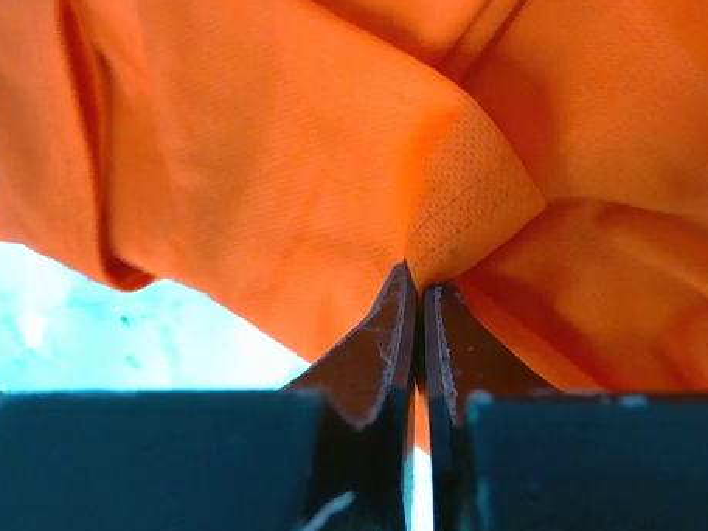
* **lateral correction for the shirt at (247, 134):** left
